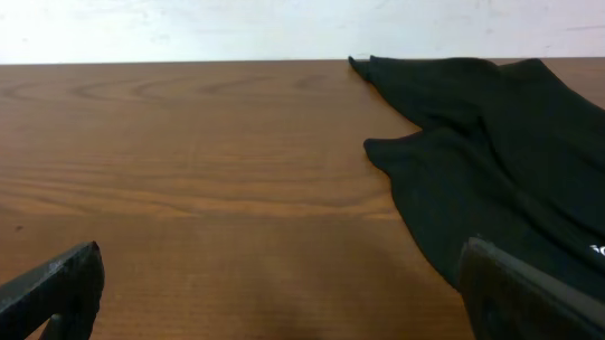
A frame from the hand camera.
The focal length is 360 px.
Projected onto the approach axis, the distance from the fingertips to the gathered black fabric located at (512,173) comes to twenty-two centimetres.
Centering the tool tip on the gathered black fabric located at (512,173) calls for a sideways translation of twenty-two centimetres to the right.
